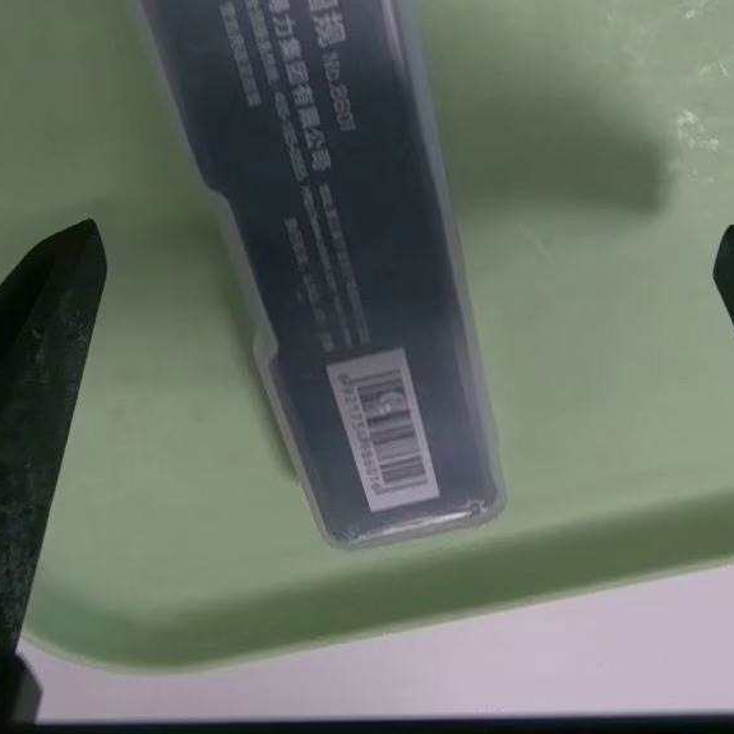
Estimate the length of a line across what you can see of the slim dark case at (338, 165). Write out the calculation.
Actual span ≈ 3.4 cm
Edges: (207, 191), (440, 146)
Apparent span = √((440 − 207)² + (191 − 146)²) = 237 px
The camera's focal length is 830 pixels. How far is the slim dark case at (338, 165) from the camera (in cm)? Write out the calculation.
Distance = focal length × actual span ÷ apparent span = 830 × 3.4 ÷ 237 = 11.9 cm
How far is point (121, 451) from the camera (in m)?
0.158
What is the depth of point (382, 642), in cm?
19.5
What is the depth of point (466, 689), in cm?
20.5
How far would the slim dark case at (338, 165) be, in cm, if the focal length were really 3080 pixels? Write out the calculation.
Distance = focal length × actual span ÷ apparent span = 3080 × 3.4 ÷ 237 = 44.2 cm
